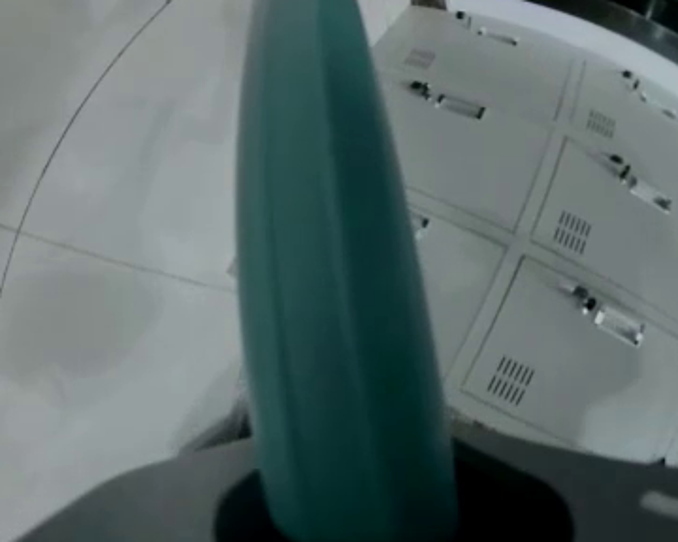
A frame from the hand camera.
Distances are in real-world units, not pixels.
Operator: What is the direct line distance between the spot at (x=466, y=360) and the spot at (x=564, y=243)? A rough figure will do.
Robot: Close to 0.27 m.
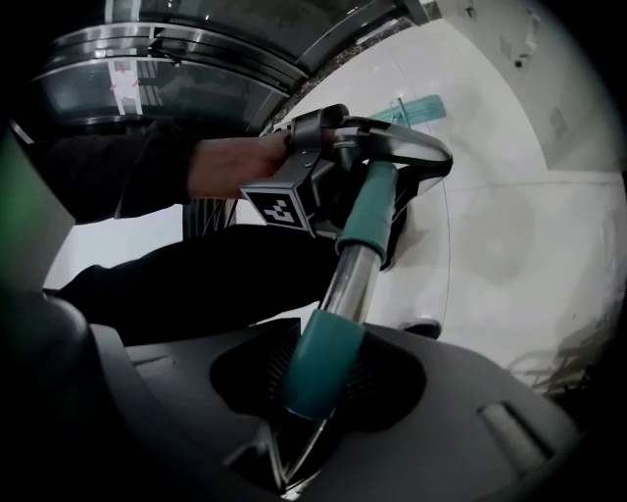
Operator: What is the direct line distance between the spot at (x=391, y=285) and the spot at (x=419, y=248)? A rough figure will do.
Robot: Close to 0.18 m.
